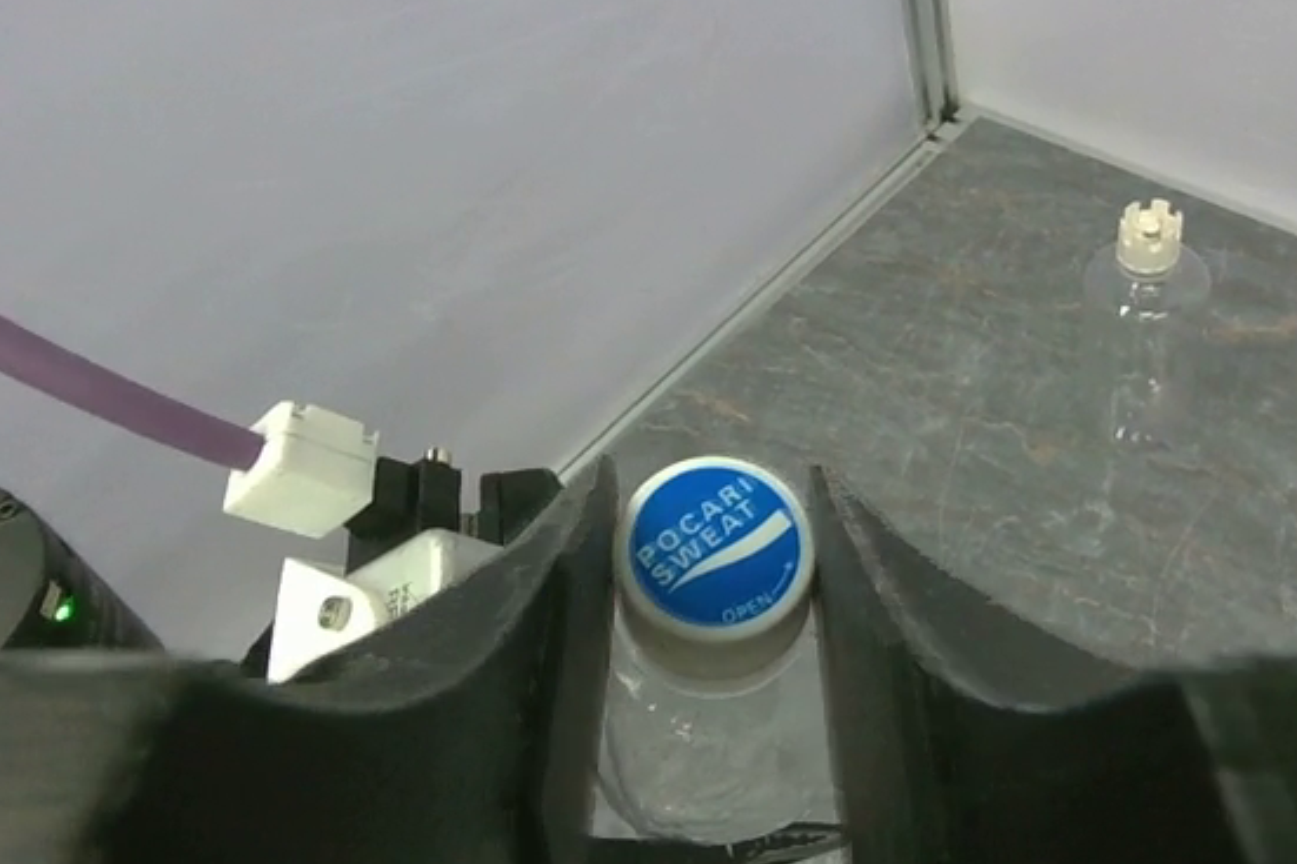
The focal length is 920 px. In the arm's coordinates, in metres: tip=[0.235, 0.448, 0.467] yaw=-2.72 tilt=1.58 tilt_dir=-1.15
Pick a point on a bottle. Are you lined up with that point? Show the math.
Bottle: at (1145, 281)
Spot straight below the gripper: (713, 487)
Gap right in the picture ≈ 0.167 m
Gap up in the picture ≈ 0.290 m
Picture right, in the arm's axes = (cos(yaw), sin(yaw)) = (cos(-2.72), sin(-2.72)) = (-0.912, -0.409)
Picture up, in the arm's axes = (-sin(yaw), cos(yaw)) = (0.409, -0.912)
Move = gap right × picture right + gap up × picture up = 0.167 × (-0.912, -0.409) + 0.290 × (0.409, -0.912) = (-0.034, -0.333) m
Goal = tip + move = (0.235, 0.448) + (-0.034, -0.333) = (0.201, 0.115) m
Length of the move = √((-0.034)² + (-0.333)²) = 0.335 m
Lined up (within 0.02 m)? 0.335 ≥ 0.02, so no
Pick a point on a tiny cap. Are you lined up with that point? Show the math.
Tiny cap: at (1149, 229)
Spot straight below the gripper: (713, 487)
Gap right in the picture ≈ 0.169 m
Gap up in the picture ≈ 0.294 m
Picture right, in the arm's axes = (cos(yaw), sin(yaw)) = (cos(-2.72), sin(-2.72)) = (-0.912, -0.409)
Picture up, in the arm's axes = (-sin(yaw), cos(yaw)) = (0.409, -0.912)
Move = gap right × picture right + gap up × picture up = 0.169 × (-0.912, -0.409) + 0.294 × (0.409, -0.912) = (-0.034, -0.337) m
Goal = tip + move = (0.235, 0.448) + (-0.034, -0.337) = (0.201, 0.111) m
Length of the move = √((-0.034)² + (-0.337)²) = 0.339 m
Lined up (within 0.02 m)? 0.339 ≥ 0.02, so no
